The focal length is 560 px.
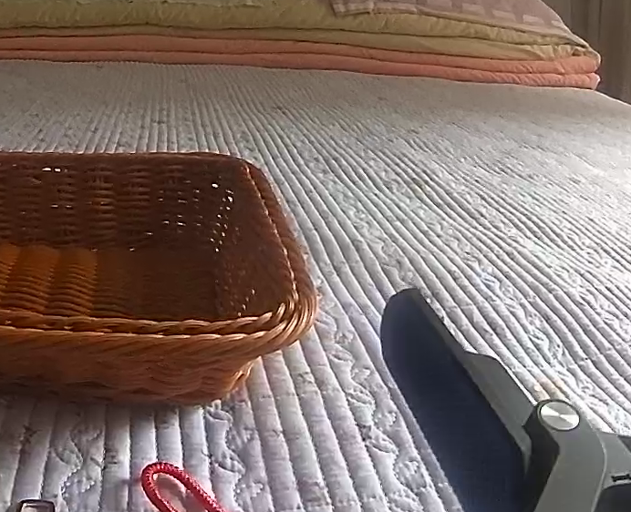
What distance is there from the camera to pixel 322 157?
1.963 feet

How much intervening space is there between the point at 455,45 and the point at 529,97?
0.756 feet

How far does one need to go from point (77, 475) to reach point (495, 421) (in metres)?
0.17

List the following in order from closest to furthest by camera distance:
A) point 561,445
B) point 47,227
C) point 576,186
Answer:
point 561,445
point 47,227
point 576,186

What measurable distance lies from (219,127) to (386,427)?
49.6 cm

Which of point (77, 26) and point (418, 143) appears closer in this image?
point (418, 143)

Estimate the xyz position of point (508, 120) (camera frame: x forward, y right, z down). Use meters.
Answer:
(0.903, 0.337, -0.209)

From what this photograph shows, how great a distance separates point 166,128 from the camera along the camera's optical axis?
639 mm

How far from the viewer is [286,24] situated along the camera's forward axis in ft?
3.71

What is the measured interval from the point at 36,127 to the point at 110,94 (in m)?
0.21

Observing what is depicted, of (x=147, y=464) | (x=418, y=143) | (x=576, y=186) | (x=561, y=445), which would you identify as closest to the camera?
(x=561, y=445)

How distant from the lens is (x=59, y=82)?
2.697ft

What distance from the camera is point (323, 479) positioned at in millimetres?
218

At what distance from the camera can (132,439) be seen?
0.22m

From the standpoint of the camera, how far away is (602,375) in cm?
29.4

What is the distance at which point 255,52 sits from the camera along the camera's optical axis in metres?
1.12

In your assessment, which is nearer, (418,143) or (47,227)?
(47,227)

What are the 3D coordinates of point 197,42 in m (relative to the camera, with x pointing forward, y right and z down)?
(1.089, -0.236, -0.442)

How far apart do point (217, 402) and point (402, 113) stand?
0.68m

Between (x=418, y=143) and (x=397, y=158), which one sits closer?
(x=397, y=158)

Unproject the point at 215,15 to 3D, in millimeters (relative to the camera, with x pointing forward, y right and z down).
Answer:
(1091, -197, -504)

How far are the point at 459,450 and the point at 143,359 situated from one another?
13.6cm

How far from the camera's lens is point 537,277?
39.0 centimetres
